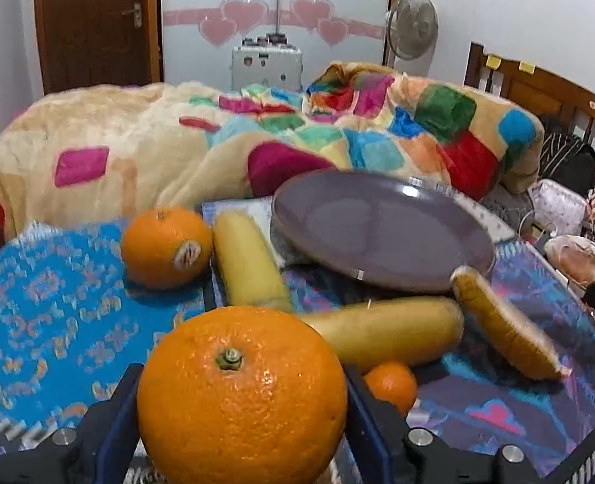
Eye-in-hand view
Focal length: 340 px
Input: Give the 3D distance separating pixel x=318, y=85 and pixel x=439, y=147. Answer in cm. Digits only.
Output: 67.0
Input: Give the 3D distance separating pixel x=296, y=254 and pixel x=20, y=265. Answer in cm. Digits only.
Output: 23.6
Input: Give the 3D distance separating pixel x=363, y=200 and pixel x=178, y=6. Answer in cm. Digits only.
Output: 193.6
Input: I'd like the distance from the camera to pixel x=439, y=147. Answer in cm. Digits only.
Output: 66.9
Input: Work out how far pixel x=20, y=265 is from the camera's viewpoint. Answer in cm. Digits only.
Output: 21.9
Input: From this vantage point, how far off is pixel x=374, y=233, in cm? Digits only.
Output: 28.6
